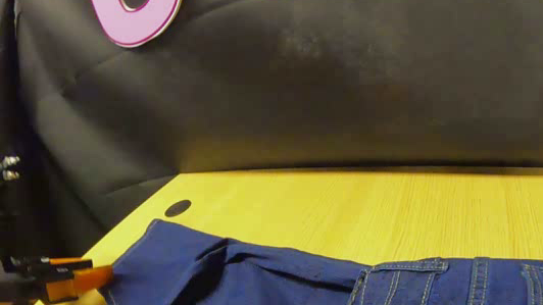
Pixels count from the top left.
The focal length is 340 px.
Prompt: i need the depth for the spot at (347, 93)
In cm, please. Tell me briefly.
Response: The depth of the spot at (347, 93) is 46.8cm.

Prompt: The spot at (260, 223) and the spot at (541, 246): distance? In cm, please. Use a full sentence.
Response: The distance of the spot at (260, 223) from the spot at (541, 246) is about 38.6cm.

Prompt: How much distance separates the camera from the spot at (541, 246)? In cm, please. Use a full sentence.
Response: The distance between the lens and the spot at (541, 246) is 24.4cm.

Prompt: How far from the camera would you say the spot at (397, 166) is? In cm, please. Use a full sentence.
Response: Seen from the camera, the spot at (397, 166) lies at a depth of 51.6cm.

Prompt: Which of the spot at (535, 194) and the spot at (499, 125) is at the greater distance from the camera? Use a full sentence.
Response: Of the two, the spot at (535, 194) and the spot at (499, 125), the farther is the spot at (499, 125).

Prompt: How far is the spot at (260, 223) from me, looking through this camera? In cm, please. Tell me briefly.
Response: The spot at (260, 223) lies at roughly 48.4cm from the camera.

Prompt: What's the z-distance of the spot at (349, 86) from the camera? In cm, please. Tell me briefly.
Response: Measured from the camera, the spot at (349, 86) is 46.0cm away.

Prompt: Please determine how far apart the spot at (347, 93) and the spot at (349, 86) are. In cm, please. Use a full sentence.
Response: The actual distance between the spot at (347, 93) and the spot at (349, 86) is close to 1.4cm.

